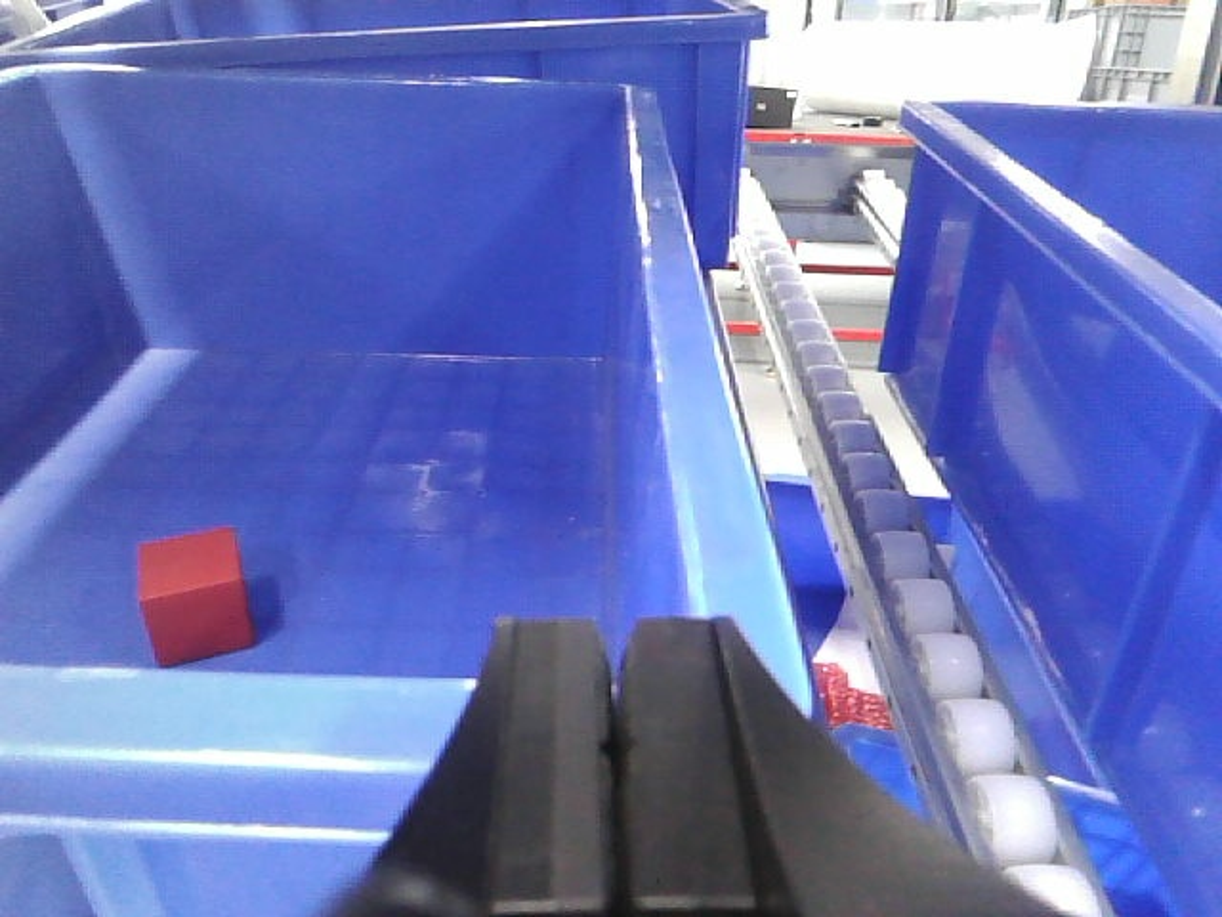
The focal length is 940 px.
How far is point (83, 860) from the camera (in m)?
0.145
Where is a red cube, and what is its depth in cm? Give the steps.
Location: (193, 587)
Edges: (181, 535), (205, 655)
Size in the image = √((205 - 181)² + (655 - 535)²) = 122 px
Physical size ≈ 4.7 cm
Depth = focal length · physical size / size in the image = 940 · 4.7 / 122 = 36.2 cm
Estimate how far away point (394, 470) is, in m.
0.486
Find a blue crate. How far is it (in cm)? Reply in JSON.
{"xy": [350, 339], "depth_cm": 59.1}
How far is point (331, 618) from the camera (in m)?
0.392
